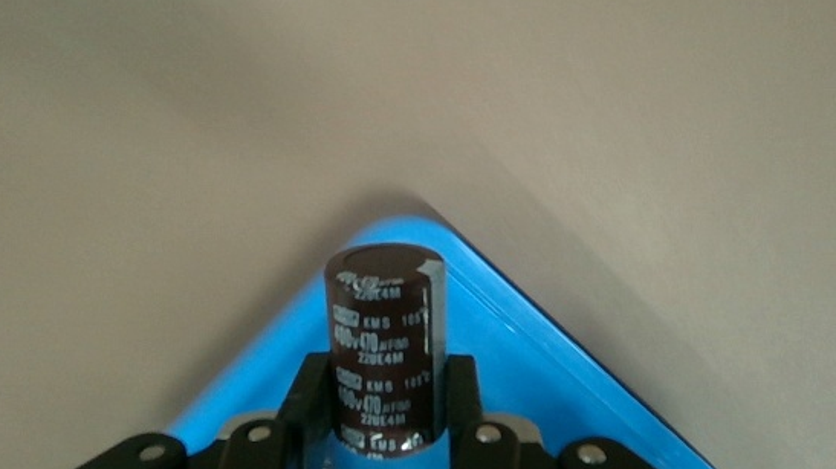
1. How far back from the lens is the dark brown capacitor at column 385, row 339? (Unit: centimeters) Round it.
It's about 14cm away.
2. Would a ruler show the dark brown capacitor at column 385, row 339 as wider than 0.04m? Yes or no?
No
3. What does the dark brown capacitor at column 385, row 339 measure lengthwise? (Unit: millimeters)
Maybe 53mm.
